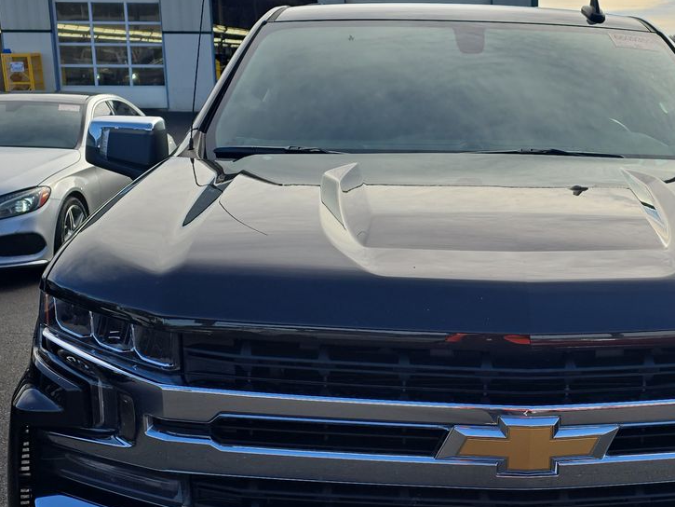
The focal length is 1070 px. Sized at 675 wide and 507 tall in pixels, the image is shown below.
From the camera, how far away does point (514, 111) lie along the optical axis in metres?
3.33

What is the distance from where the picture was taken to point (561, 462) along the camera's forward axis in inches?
73.3

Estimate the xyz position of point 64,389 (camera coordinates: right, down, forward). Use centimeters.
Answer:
(-51, 26, 212)

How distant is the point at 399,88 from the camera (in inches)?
135

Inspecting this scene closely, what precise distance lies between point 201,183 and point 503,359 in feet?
3.78

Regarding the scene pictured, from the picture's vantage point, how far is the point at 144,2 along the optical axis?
102ft

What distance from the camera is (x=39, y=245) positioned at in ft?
29.7

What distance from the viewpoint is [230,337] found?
197 centimetres

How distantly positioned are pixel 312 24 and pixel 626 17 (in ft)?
4.13

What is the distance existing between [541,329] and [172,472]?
0.72 m

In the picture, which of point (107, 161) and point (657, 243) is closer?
point (657, 243)

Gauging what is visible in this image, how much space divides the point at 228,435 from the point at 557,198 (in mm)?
977

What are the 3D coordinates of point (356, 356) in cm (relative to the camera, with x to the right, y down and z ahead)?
(4, 18, 193)

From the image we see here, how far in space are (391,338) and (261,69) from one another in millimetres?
1921

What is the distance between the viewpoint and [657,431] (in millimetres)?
1897

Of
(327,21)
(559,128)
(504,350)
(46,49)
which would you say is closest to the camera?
(504,350)

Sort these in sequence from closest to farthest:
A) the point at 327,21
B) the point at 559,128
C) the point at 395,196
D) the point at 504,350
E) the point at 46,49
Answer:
the point at 504,350 → the point at 395,196 → the point at 559,128 → the point at 327,21 → the point at 46,49

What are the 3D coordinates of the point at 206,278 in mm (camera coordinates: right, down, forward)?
(-240, 47, 2054)

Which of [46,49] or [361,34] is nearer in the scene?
[361,34]

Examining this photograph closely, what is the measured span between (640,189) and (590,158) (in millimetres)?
446

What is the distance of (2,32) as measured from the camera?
31.0 m

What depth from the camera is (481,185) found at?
262 centimetres
